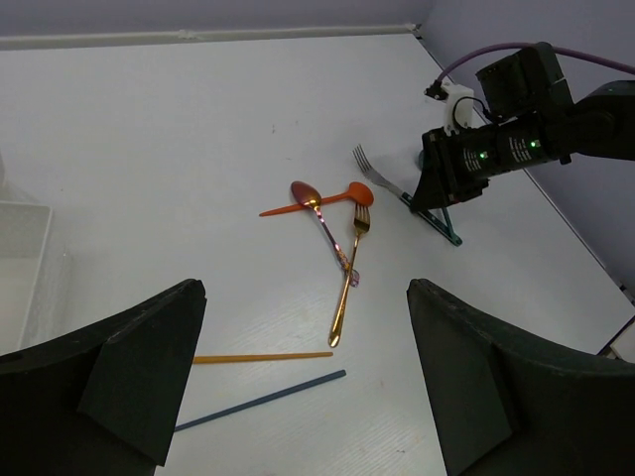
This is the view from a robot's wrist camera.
Quick one: depth of the orange spoon in inches? Return JSON.
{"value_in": 21.4}
So is the gold fork left of the fingers, or right of them? Return JSON.
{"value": "right"}
If the gripper moves 6 inches in the direction it points, is it still short of the gold fork, or not? Return JSON.
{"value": true}
lateral delta fingertips to the orange spoon
I need it in inches. Return JSON. Use signs: + is left.
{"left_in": -2.4}
